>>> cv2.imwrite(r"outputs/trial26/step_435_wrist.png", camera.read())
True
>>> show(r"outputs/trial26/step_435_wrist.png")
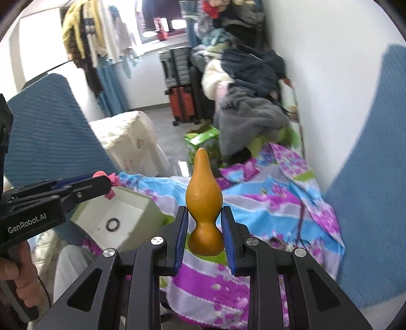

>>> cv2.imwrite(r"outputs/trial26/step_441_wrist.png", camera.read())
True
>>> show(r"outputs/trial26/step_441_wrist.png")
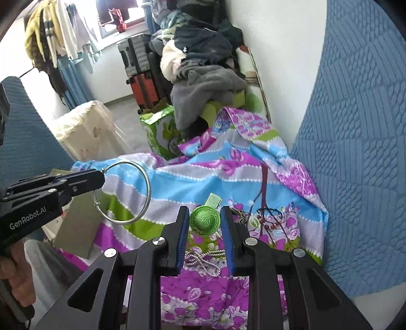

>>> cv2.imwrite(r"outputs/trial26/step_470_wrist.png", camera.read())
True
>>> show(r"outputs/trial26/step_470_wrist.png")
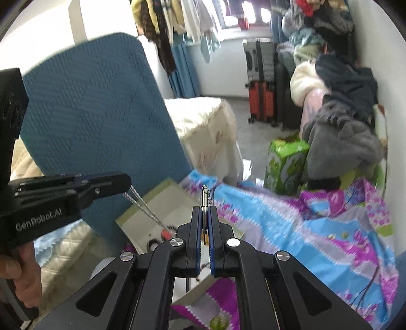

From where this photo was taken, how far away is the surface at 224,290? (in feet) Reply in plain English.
The surface at 224,290 has a depth from the camera of 0.8 ft.
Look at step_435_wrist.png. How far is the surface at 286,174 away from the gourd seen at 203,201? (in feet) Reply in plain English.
The surface at 286,174 and the gourd seen at 203,201 sit about 1.7 ft from each other.
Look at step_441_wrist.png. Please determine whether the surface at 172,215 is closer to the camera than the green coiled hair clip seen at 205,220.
no
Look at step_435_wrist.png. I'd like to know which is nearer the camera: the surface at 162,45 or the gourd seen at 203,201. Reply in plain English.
The nearer to the camera, of the surface at 162,45 and the gourd seen at 203,201, is the gourd seen at 203,201.
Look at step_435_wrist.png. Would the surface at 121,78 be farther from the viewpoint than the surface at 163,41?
yes
